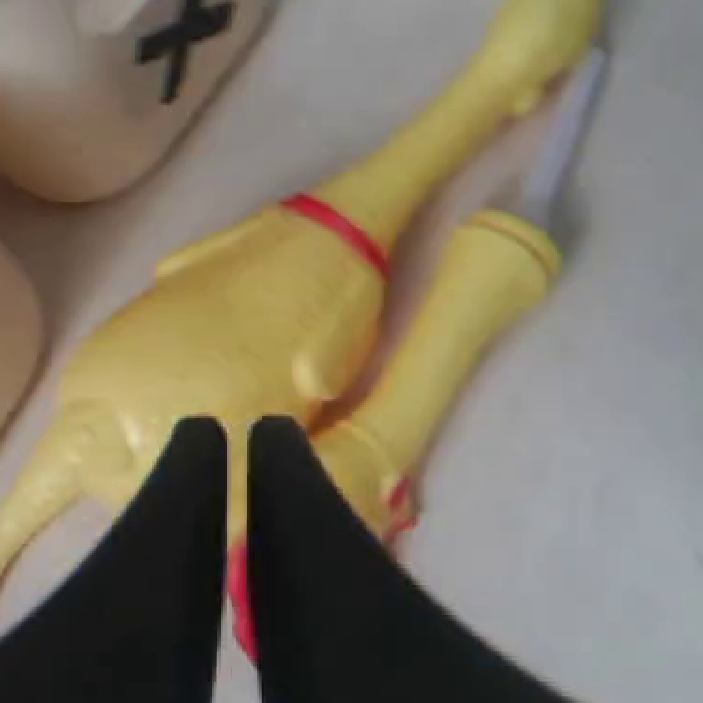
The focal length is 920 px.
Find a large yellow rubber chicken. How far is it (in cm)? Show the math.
Position in the image: (255, 325)
Edges: (163, 263), (341, 391)
Span in pixels = sqrt((341 - 163)^2 + (391 - 263)^2) = 219 px
Physical span: about 7.4 cm
Distance from the camera = focal length * physical span / span in pixels = 920 * 7.4 / 219 = 31.1 cm
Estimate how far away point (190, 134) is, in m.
0.412
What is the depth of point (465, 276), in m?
0.309
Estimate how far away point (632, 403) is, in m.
0.316
